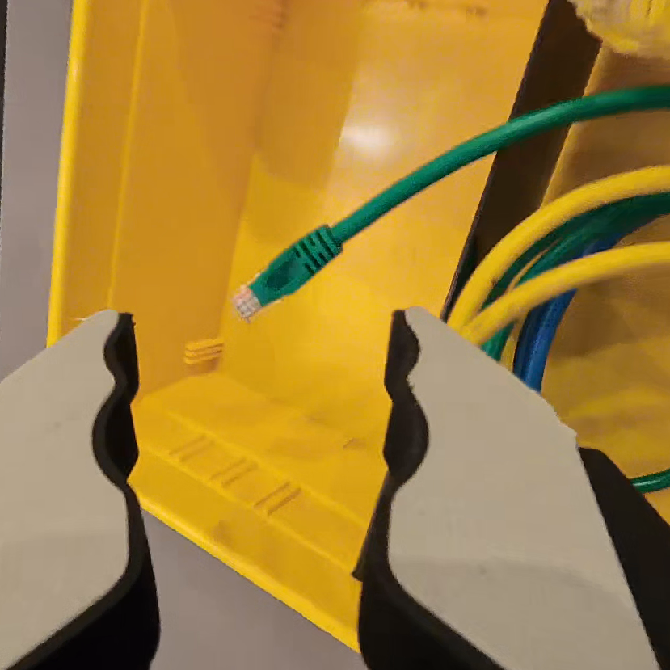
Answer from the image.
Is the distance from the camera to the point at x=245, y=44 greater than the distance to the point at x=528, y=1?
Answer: yep
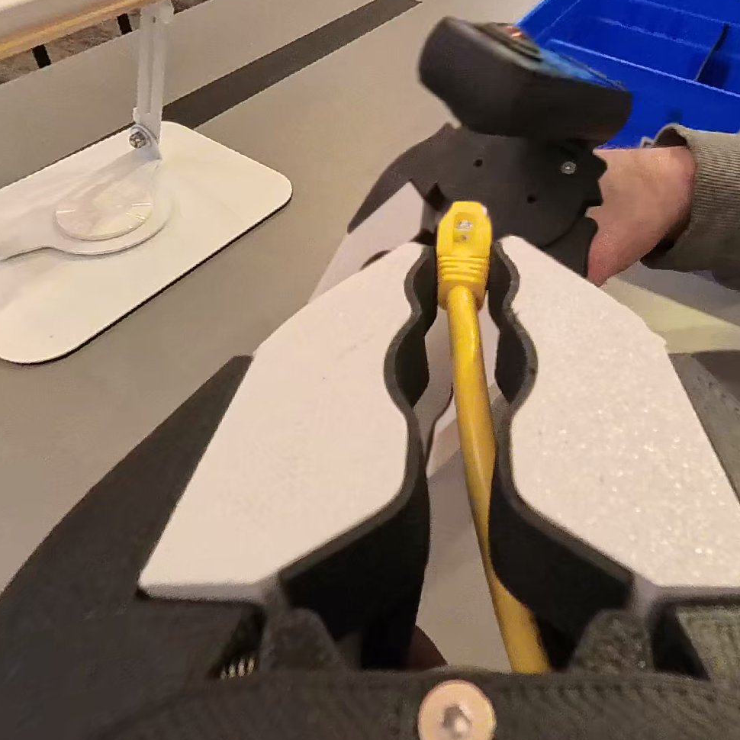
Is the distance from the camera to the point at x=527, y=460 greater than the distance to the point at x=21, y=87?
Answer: nope
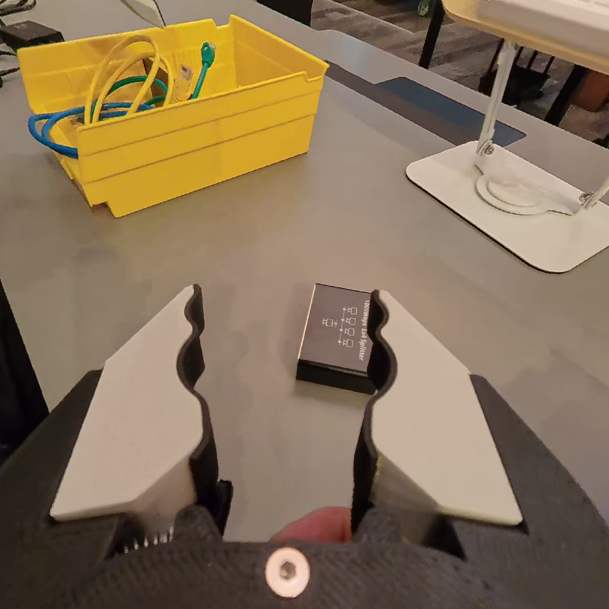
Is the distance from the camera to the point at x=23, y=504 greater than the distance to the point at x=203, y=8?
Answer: nope
